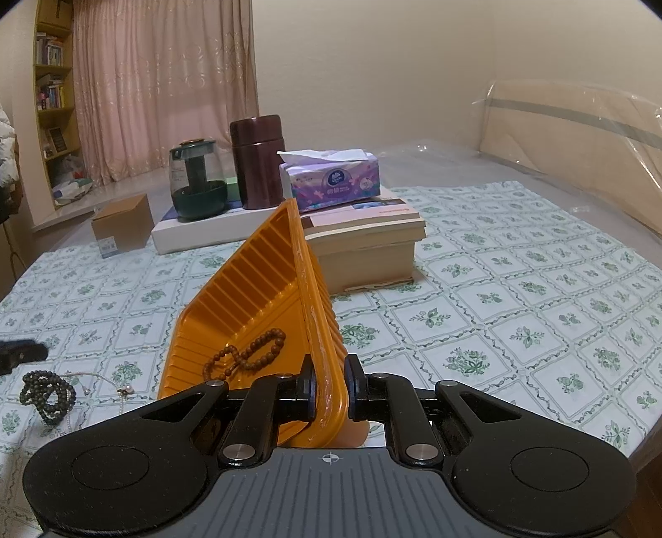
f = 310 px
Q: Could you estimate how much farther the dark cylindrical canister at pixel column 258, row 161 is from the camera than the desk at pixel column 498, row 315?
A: It's 0.22 metres deeper.
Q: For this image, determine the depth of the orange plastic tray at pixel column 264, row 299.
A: 0.34 metres from the camera.
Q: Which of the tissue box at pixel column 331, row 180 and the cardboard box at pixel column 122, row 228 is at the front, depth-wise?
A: The tissue box, it seems.
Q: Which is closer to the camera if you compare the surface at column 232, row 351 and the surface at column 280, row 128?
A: The surface at column 232, row 351 is the nearer one.
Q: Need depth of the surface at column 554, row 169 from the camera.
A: Around 1.07 metres.
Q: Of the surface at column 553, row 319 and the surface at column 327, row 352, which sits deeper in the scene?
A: The farther one is the surface at column 553, row 319.
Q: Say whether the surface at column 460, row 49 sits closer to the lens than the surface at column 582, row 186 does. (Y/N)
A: N.
